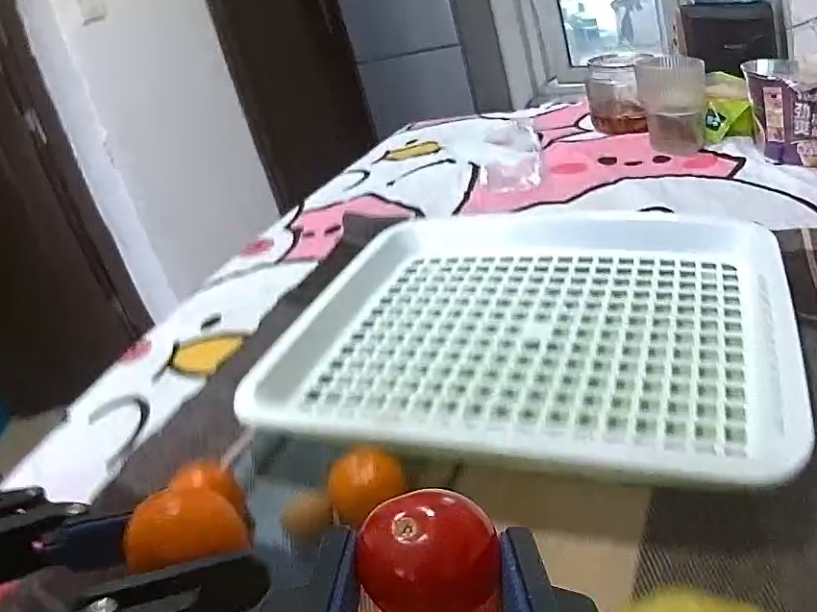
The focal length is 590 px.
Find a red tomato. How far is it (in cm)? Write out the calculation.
Location: (428, 553)
Edges: (378, 505), (479, 609)
Apparent size = √((479 - 378)² + (609 - 505)²) = 145 px
Actual size ≈ 2.8 cm
Distance from the camera = focal length × actual size / apparent size = 590 × 2.8 / 145 = 11.4 cm
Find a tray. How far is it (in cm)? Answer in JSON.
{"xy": [626, 345], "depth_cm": 33.6}
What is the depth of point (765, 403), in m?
0.27
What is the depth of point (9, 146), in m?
1.43
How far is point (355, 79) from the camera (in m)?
2.42
